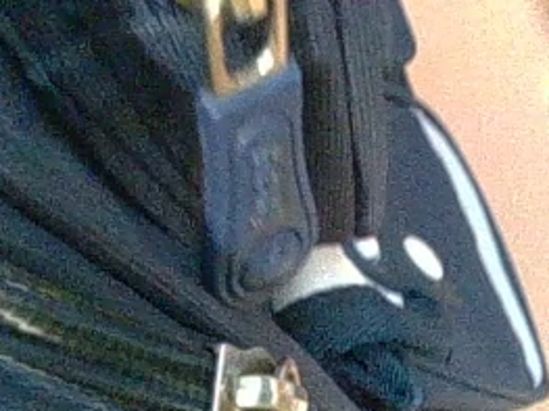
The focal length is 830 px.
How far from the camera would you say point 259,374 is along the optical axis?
0.09 metres

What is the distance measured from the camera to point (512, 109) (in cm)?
43.4

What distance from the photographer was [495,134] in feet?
1.43

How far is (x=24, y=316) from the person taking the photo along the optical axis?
2.95 inches
